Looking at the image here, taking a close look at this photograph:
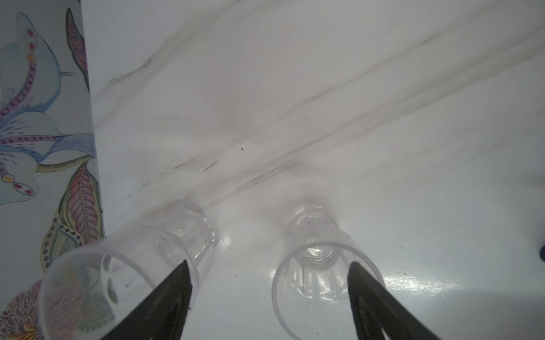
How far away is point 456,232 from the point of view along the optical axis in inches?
6.67

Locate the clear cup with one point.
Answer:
(322, 265)

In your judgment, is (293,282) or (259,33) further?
(293,282)

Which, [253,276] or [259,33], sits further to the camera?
[253,276]

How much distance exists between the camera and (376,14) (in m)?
0.154

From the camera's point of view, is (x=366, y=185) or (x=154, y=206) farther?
(x=154, y=206)

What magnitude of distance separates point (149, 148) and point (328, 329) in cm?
24.3

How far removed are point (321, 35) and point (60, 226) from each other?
13.10 inches

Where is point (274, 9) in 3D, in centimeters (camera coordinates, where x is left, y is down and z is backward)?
(-0.1, -12.8, -16.2)

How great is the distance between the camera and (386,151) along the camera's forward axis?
167mm

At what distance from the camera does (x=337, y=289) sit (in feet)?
0.616

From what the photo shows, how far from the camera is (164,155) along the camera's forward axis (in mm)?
189

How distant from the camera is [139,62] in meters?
0.179

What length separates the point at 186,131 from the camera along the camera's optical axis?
183mm

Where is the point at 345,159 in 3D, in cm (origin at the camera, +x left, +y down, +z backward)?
(-6.4, -0.9, -17.2)

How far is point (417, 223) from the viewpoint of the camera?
172mm

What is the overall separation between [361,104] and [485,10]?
0.352 ft

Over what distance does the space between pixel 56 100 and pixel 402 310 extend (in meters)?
0.337
